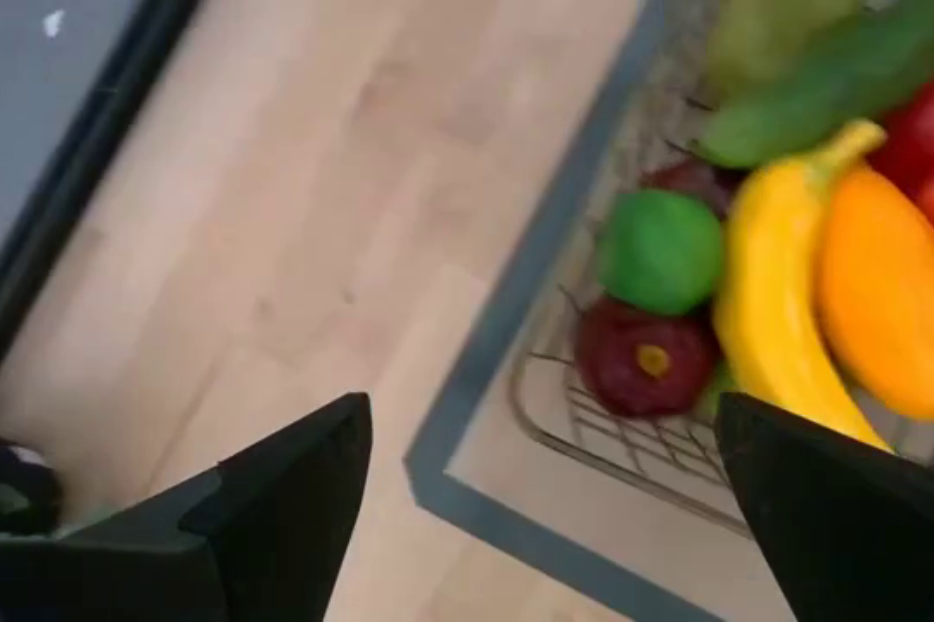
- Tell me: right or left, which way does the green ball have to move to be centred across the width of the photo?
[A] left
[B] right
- A
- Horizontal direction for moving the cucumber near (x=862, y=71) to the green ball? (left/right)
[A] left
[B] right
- A
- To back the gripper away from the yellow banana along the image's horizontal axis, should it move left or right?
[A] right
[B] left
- B
